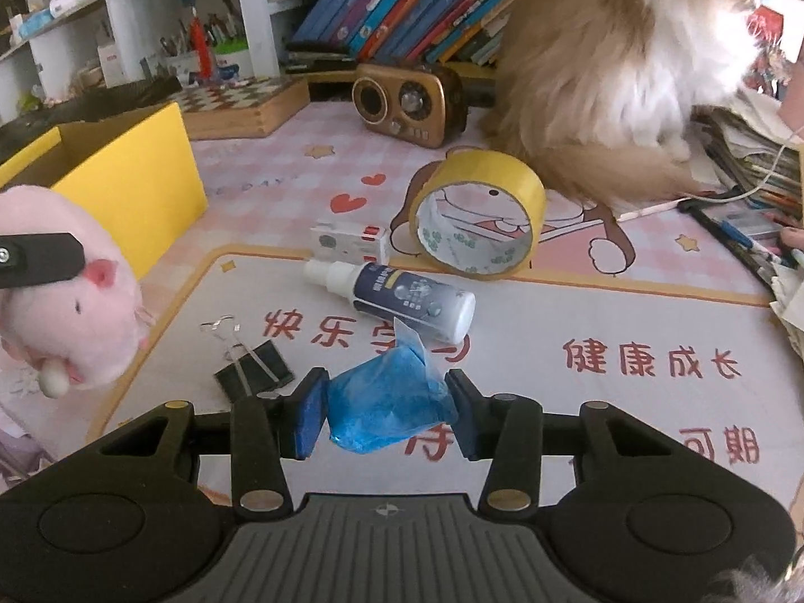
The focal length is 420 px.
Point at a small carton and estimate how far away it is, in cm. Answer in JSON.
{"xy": [350, 241], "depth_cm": 29.6}
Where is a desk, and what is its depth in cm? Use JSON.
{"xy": [625, 310], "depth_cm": 25.8}
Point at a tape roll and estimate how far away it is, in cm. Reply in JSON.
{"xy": [479, 214], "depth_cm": 35.4}
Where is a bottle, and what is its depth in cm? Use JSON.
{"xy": [400, 296], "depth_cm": 24.6}
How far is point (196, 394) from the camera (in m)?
0.23
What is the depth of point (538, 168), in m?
0.39
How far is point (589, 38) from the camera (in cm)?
32.4
